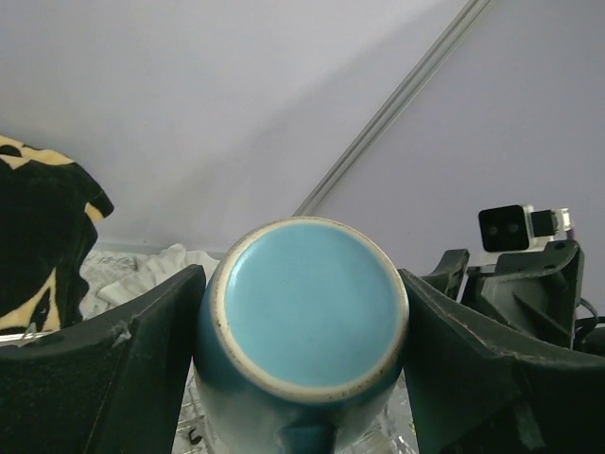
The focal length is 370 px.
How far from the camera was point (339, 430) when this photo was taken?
0.327 feet

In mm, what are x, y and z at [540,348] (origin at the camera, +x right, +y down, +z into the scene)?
(48, 23, 73)

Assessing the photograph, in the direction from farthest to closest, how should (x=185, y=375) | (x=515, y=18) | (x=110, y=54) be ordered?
(x=515, y=18)
(x=110, y=54)
(x=185, y=375)

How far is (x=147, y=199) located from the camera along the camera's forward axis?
75.7 centimetres

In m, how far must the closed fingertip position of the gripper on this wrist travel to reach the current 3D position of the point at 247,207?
0.79

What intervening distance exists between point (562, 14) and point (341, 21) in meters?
0.39

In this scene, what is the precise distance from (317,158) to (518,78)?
44.5 cm

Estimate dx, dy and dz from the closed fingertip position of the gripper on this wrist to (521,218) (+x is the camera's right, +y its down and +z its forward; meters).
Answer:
(0.194, -0.030, 0.171)

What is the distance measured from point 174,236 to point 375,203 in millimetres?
488

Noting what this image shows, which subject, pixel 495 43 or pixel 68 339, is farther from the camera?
pixel 495 43

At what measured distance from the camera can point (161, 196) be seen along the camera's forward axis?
76.8 centimetres

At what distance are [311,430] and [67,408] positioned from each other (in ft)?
0.19

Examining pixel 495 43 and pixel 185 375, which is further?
pixel 495 43

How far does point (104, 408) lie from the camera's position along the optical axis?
0.07 m

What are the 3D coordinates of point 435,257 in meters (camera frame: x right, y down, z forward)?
(0.271, 0.052, 0.760)

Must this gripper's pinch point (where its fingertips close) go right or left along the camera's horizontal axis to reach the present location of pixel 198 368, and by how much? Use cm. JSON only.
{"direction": "left", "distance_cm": 3.0}

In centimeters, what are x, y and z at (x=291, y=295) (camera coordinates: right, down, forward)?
(-0.4, 1.8, 10.7)

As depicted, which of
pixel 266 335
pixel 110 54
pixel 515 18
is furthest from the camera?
pixel 515 18

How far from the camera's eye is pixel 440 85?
0.79 metres

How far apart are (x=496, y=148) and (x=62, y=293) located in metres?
0.76

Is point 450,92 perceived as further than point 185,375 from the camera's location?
Yes

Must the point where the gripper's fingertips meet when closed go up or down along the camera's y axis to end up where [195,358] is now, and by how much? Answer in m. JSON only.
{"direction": "down", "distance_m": 0.022}

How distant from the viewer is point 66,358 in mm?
62

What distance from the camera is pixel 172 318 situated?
109mm

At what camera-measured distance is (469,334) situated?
0.08 meters

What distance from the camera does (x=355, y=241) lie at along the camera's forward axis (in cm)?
11.8

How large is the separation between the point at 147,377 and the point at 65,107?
0.61 metres
